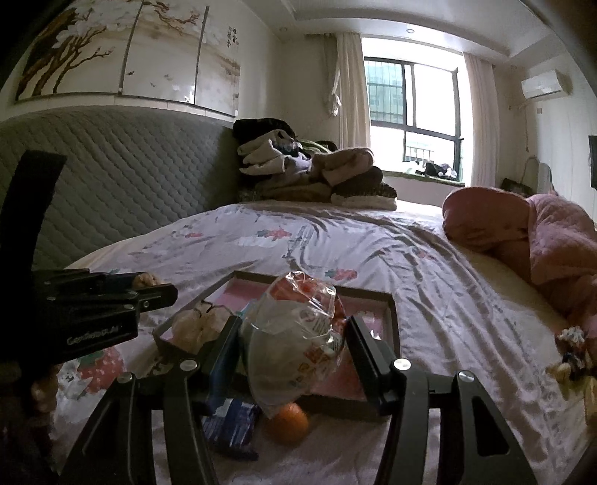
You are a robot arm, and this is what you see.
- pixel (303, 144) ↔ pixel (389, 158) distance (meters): 1.87
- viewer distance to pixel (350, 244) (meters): 0.65
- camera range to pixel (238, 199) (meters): 1.41
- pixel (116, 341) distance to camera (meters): 0.09
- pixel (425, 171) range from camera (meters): 2.52
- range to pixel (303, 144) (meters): 1.80
